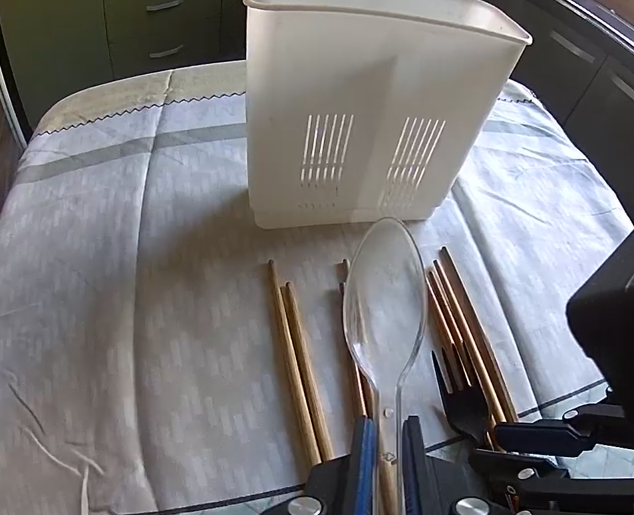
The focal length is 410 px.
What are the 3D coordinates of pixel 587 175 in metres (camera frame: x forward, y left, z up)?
(0.373, -0.288, 0.103)

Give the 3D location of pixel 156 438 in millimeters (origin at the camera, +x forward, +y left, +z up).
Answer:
(193, 90, -92)

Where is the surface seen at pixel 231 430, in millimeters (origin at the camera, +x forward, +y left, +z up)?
(201, 48, -89)

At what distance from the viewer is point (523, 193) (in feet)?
1.109

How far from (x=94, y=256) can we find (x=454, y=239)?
26.1cm

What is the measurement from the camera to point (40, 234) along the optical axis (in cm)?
26.9

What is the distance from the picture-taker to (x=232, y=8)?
1479mm

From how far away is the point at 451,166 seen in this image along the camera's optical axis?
0.819 feet

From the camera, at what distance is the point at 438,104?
20.7 centimetres

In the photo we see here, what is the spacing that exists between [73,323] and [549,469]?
27.8 centimetres

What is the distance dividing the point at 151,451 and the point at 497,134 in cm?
41.4

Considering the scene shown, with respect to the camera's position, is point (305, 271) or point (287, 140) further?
point (305, 271)

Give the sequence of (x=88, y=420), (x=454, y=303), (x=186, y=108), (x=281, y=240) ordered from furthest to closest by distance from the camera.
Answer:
(x=186, y=108), (x=281, y=240), (x=454, y=303), (x=88, y=420)

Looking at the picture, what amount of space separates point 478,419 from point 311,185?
170mm

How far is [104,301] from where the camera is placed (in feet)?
0.786

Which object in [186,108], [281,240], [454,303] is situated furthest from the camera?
[186,108]

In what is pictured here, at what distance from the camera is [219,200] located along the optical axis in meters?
0.295

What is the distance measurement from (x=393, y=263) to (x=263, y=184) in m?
0.108

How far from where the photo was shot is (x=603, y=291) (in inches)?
3.02

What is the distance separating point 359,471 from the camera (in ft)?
0.284

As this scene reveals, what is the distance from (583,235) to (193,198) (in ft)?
1.095

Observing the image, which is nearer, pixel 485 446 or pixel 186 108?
pixel 485 446

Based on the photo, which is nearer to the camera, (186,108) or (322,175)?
(322,175)
